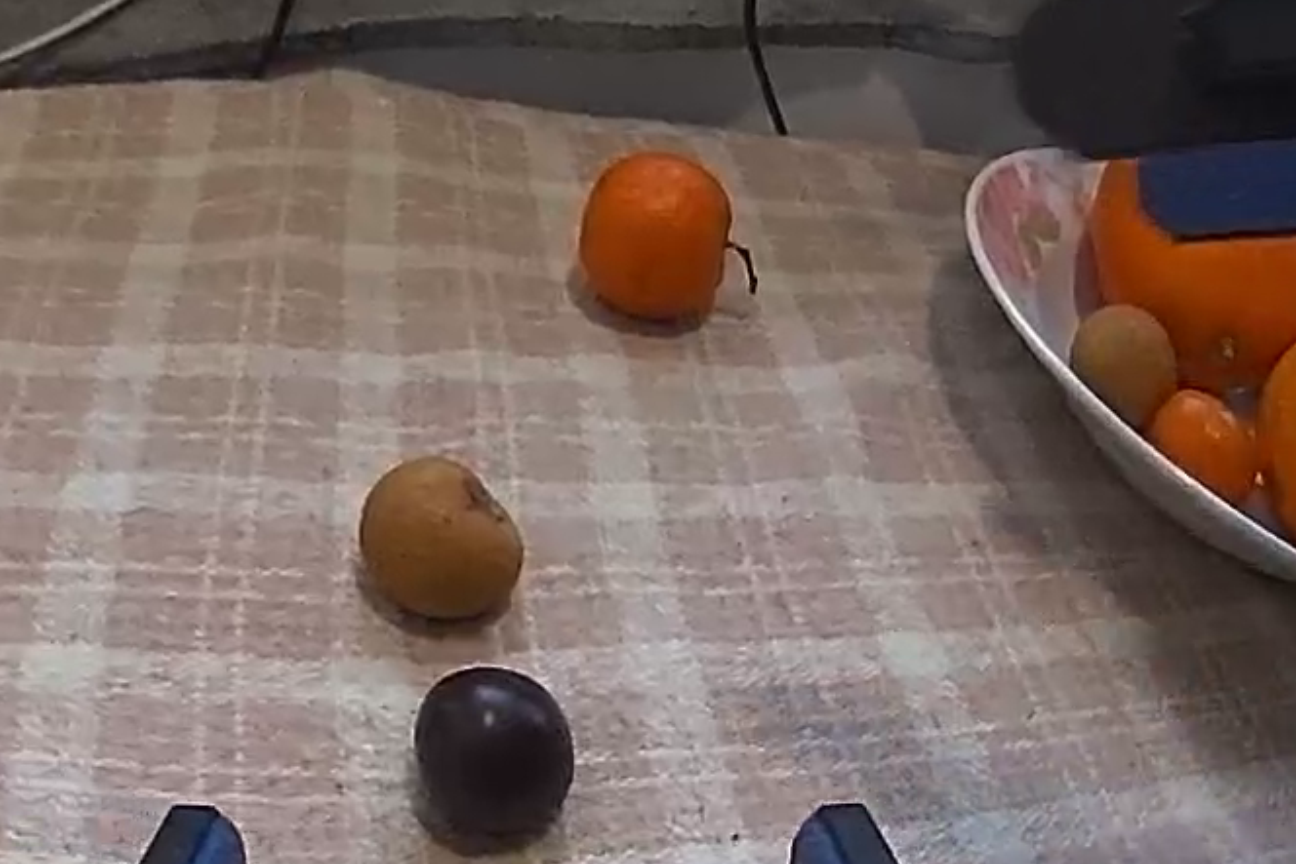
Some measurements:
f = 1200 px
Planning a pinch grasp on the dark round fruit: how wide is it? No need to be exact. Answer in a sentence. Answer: The dark round fruit measures 0.02 meters across.
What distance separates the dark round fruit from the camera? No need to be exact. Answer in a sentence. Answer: The photo places the dark round fruit at a depth of 0.16 meters.
